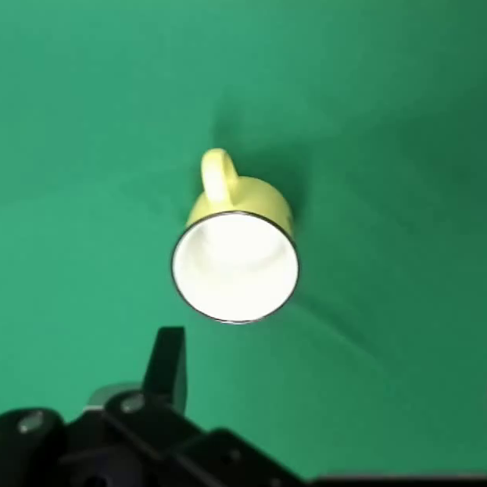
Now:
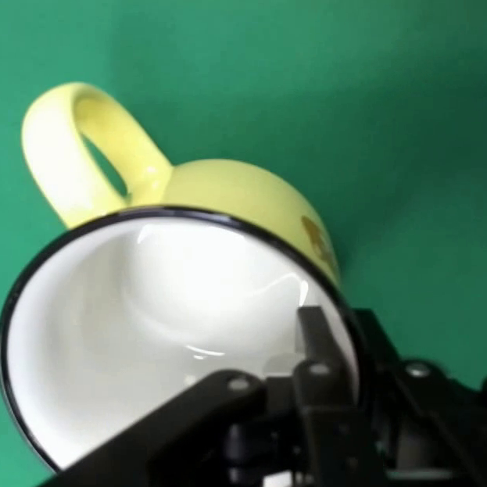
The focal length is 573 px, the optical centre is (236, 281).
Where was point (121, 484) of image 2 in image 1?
on the gripper
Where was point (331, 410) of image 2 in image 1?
on the gripper
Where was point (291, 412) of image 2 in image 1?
on the gripper
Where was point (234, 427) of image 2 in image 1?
on the gripper
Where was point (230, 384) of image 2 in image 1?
on the gripper
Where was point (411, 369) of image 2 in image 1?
on the gripper
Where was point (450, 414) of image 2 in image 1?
on the gripper
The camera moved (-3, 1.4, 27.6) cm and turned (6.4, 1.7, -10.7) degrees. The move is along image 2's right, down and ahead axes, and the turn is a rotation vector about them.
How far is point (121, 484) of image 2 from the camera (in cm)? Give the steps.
In image 1: it moves with the camera, so can't triangulate
Depth: about 9.1 cm
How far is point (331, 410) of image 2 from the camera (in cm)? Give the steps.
In image 1: it moves with the camera, so can't triangulate
Depth: about 10.4 cm
